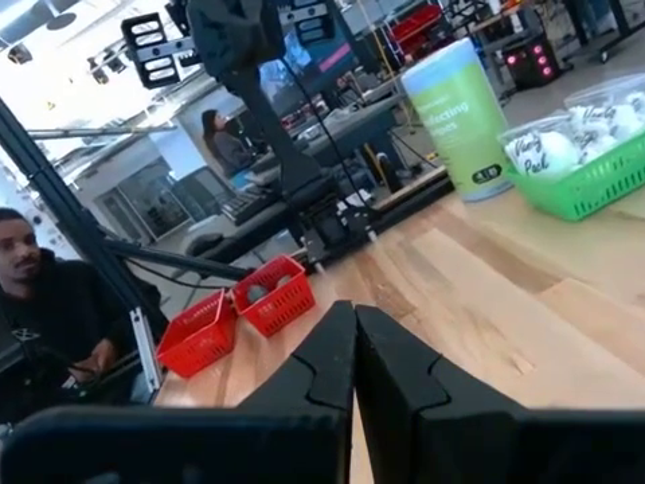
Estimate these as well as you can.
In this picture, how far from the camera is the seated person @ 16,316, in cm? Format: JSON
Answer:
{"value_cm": 79.7}
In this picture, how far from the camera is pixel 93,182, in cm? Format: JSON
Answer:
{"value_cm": 426.3}
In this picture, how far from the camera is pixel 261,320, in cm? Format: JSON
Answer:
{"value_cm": 61.9}
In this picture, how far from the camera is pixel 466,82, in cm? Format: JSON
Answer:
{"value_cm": 58.5}
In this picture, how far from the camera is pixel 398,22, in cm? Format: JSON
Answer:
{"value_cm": 395.3}
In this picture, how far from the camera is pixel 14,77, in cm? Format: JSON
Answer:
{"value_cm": 376.7}
